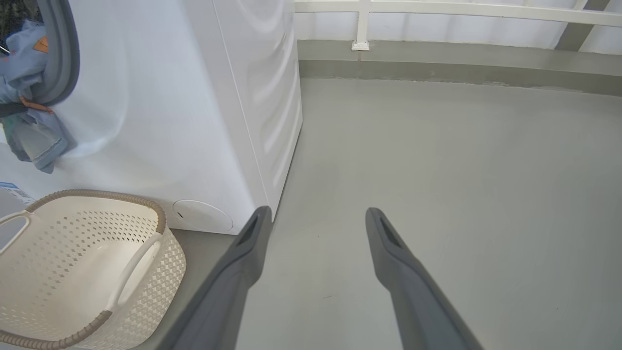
Input: What depth would a depth sensor at the camera report for the basket at (73, 253)?
1) 23cm
2) 71cm
3) 13cm
4) 40cm
Output: 4)
Input: What depth would a depth sensor at the camera report for pixel (510, 28)?
1) 80cm
2) 486cm
3) 145cm
4) 266cm
Output: 1)
Input: What depth would a depth sensor at the camera report for the grey gasket at (68, 58)?
1) 23cm
2) 48cm
Output: 1)
Input: What depth would a depth sensor at the camera report for pixel (85, 62)?
1) 23cm
2) 45cm
Output: 1)
Input: What depth would a depth sensor at the camera report for pixel (545, 150)?
1) 18cm
2) 11cm
3) 31cm
4) 53cm
Output: 4)
Input: What depth would a depth sensor at the camera report for pixel (434, 224)?
1) 22cm
2) 43cm
Output: 2)
Input: Is pixel (152, 16) set back farther from the camera than pixel (116, 185)?
1) No
2) Yes
Output: 1)
